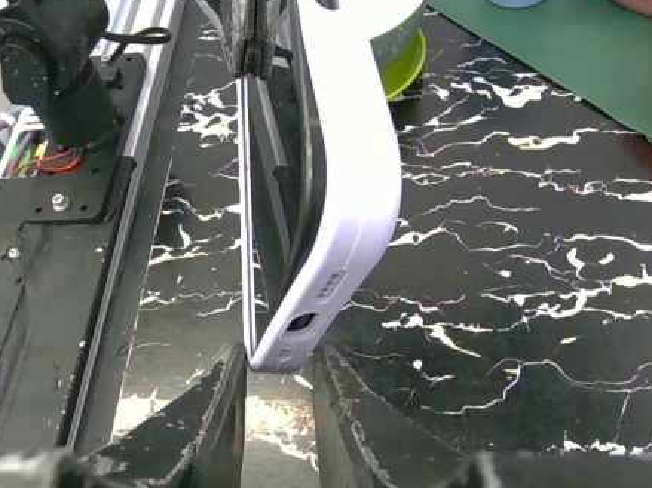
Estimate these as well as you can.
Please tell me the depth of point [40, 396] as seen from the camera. around 37.5 cm
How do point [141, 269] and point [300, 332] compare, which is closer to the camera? point [300, 332]
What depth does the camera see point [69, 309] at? around 41.2 cm
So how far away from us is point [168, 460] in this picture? around 7.5 cm
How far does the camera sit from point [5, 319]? around 40.9 cm
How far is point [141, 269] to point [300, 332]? around 34.4 cm
